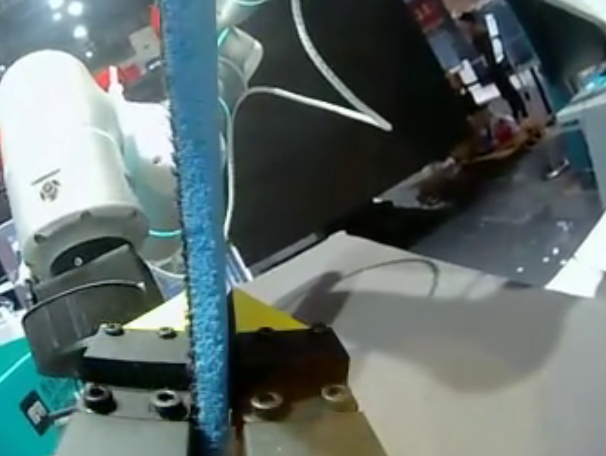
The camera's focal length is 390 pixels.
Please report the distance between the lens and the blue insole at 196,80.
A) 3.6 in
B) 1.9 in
B
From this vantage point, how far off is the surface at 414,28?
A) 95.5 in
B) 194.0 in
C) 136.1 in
A
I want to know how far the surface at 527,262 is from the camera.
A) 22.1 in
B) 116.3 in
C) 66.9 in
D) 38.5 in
C
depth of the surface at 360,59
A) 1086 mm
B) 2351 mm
B
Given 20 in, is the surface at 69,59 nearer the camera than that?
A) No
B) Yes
B
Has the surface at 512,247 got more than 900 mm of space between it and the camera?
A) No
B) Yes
B
